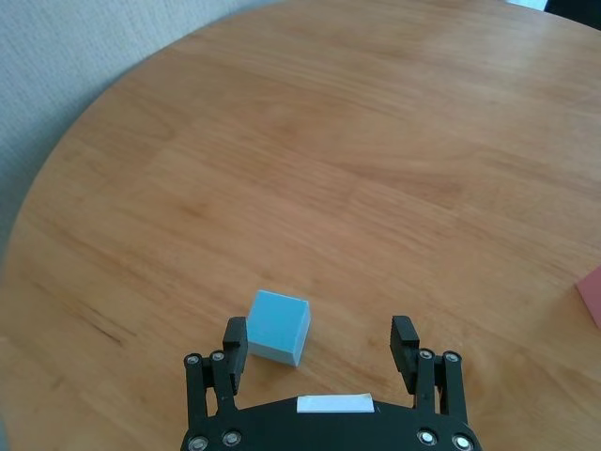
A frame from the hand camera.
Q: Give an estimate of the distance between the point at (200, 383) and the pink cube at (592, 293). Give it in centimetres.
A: About 23.1cm apart.
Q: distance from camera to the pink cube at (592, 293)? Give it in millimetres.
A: It's roughly 220mm from the lens.
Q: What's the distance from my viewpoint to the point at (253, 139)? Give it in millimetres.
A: About 323mm from the camera.
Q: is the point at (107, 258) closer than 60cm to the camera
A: Yes.
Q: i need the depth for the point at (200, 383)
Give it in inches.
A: It's roughly 5.3in from the lens.
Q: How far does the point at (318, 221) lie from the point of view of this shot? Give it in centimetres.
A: It's about 27.2cm away.
